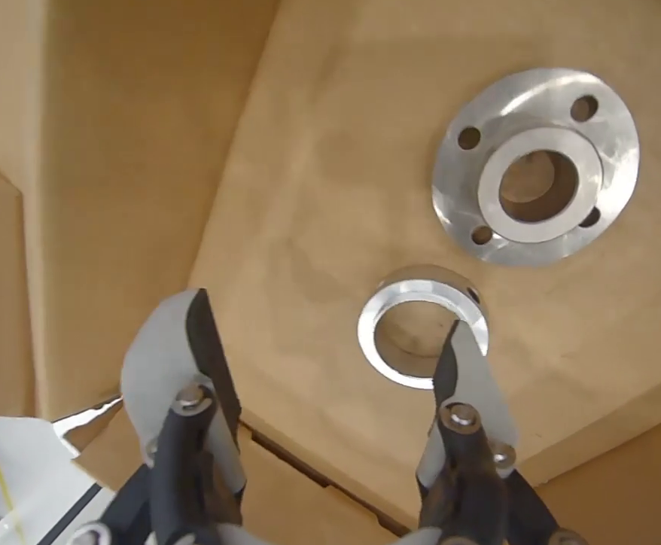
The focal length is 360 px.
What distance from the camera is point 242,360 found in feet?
0.635

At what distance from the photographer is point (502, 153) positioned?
3.79 inches

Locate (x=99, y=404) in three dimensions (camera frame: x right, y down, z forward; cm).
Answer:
(-13.5, 7.6, 19.6)

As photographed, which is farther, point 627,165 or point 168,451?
point 627,165

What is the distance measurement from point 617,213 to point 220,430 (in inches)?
4.92

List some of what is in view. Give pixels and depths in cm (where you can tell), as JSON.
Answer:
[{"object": "round flange", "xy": [456, 182], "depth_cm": 11.5}, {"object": "metal ring", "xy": [370, 336]}]

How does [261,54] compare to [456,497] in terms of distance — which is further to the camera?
[261,54]

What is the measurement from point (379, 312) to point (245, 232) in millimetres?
68

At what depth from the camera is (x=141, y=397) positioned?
8.9 centimetres

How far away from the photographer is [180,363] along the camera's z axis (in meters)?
0.094

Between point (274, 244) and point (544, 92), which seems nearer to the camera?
point (544, 92)

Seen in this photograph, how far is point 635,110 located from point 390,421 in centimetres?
15.2

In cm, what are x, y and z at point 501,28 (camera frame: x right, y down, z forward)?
(4.7, -6.6, 10.4)

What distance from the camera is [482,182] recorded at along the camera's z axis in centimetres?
10.0

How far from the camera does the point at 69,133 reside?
99 millimetres

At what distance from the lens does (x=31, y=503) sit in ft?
9.536

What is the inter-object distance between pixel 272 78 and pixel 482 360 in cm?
11.5

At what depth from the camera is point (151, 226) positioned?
0.142 meters
